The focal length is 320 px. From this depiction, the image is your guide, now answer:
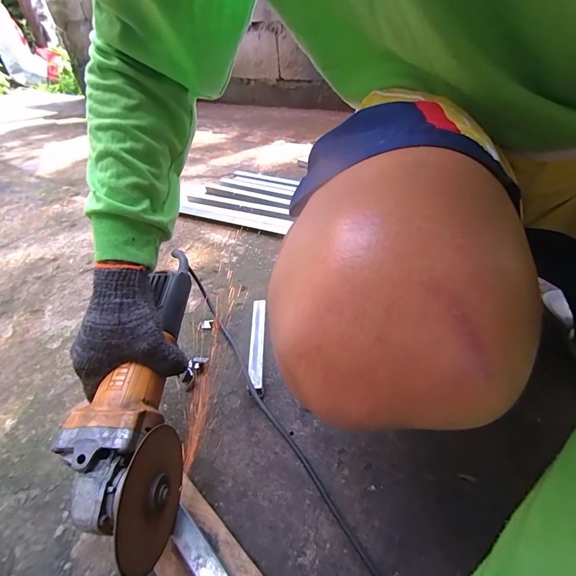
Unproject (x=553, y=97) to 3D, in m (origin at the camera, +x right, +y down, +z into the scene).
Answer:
(0.161, -0.115, 0.192)

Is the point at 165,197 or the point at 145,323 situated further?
the point at 165,197

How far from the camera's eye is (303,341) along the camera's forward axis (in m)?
0.118

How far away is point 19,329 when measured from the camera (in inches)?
21.96

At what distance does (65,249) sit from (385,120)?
2.665 ft

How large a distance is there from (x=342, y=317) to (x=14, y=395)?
551 millimetres

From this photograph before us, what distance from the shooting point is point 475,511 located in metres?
0.299

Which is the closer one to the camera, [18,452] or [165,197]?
[165,197]

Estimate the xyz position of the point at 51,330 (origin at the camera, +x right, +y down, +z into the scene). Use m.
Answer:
(-0.402, 0.073, 0.548)

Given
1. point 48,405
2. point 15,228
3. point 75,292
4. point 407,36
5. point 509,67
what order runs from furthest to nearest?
point 15,228 → point 75,292 → point 48,405 → point 407,36 → point 509,67

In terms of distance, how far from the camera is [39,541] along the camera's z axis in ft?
1.040

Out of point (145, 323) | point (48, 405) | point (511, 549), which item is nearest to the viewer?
point (511, 549)

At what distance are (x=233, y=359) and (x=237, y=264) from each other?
24.1 centimetres

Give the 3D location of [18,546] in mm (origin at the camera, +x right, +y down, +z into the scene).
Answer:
(-265, 255, 314)

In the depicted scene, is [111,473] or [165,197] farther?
[165,197]

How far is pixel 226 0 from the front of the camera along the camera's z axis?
26.4cm

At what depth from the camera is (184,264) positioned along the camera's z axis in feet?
1.400

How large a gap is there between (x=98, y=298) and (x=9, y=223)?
2.853ft

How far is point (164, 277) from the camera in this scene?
38.1 cm

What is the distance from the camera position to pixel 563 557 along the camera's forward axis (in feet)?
0.353

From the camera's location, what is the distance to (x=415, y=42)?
0.652 ft

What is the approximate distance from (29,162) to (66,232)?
846mm

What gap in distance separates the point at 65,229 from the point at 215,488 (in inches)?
31.08
